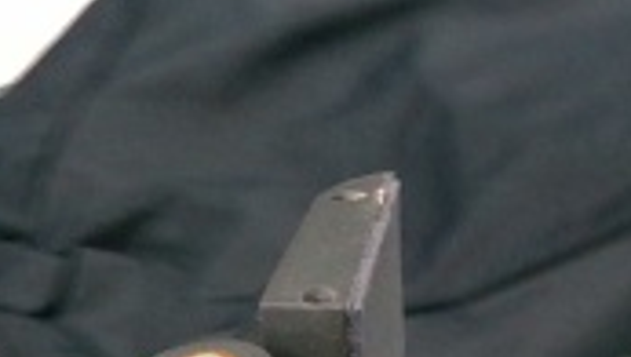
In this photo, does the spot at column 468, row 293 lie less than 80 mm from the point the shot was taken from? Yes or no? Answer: no
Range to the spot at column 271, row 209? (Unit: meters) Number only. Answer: 0.234
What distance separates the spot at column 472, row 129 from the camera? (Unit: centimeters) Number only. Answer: 20.5
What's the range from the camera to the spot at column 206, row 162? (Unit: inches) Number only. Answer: 10.2
